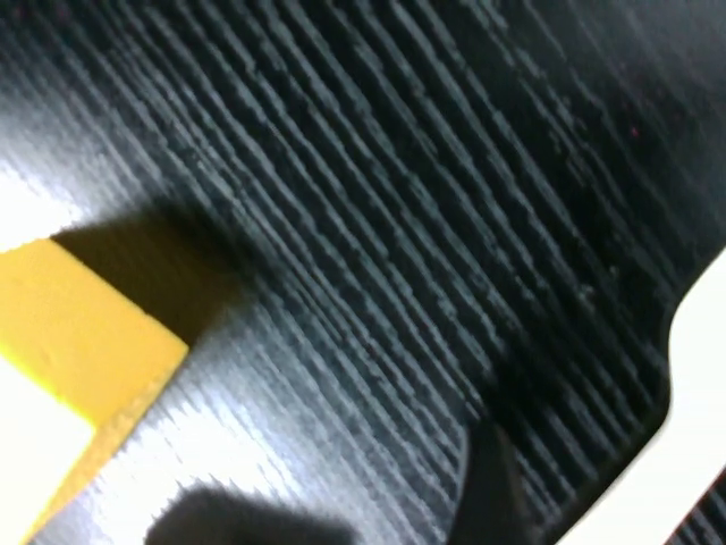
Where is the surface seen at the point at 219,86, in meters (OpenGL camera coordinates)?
(-0.025, 0.035, -0.121)

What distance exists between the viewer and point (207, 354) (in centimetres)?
13.2

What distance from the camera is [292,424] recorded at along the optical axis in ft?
0.436

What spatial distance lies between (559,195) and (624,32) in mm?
27

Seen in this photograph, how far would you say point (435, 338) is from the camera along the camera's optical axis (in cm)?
12.5

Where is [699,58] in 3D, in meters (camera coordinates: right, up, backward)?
(0.052, 0.036, -0.108)

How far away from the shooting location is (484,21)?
11.1 cm

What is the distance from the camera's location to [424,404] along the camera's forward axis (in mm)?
128

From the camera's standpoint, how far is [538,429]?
12.6cm

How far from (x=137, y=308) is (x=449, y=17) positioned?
76 mm

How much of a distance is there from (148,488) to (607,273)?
0.323ft

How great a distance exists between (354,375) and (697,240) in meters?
0.063

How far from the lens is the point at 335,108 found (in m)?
0.118

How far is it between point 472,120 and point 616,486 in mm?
70

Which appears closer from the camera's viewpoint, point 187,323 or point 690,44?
point 690,44

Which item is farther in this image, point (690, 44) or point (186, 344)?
point (186, 344)

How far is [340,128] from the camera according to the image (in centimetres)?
11.9

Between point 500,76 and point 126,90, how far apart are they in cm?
6.5

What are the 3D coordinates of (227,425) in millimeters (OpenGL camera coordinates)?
(-26, -27, -135)

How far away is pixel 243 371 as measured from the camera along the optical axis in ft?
0.433
